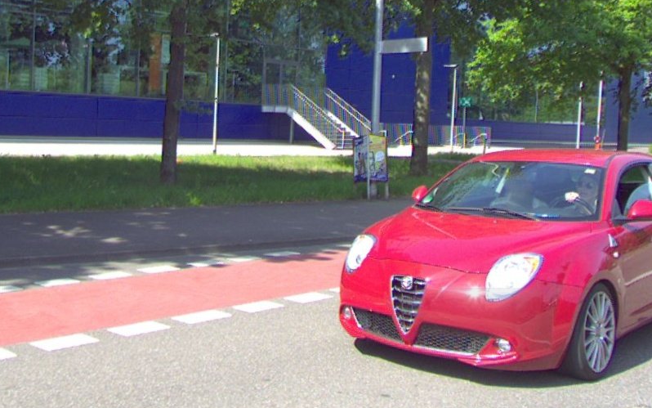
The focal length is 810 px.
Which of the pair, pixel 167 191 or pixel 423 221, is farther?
pixel 167 191

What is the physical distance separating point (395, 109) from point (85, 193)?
3678 centimetres

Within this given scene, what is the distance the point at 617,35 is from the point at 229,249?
86.2 ft

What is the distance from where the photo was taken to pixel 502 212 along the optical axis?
6.23 m

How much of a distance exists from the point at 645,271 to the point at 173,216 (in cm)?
764

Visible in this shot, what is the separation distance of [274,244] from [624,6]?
86.9ft

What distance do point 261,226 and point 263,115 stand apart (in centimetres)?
2849

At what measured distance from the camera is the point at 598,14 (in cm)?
3346

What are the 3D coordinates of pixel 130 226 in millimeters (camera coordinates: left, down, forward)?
(2775, 327, 11346)

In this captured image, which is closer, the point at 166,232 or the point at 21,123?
the point at 166,232

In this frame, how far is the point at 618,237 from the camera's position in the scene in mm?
6050

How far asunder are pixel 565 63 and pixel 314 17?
2115 cm

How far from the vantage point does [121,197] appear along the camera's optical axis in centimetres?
1323

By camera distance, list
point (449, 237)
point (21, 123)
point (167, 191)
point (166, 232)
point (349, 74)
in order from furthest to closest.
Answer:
point (349, 74)
point (21, 123)
point (167, 191)
point (166, 232)
point (449, 237)

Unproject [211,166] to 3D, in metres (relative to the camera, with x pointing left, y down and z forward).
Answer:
(3.28, -1.01, 23.15)

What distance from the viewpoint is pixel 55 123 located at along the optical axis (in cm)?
3072

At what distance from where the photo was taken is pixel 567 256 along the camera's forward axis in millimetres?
5582

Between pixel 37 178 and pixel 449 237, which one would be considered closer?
pixel 449 237

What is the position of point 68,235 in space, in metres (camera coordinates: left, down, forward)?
(3.38, 0.42, 10.34)

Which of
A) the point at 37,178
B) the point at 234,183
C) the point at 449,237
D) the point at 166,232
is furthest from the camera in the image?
the point at 234,183

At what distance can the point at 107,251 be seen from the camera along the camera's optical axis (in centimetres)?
961

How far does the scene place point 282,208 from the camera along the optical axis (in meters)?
14.4

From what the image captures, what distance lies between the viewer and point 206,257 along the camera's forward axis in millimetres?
9981
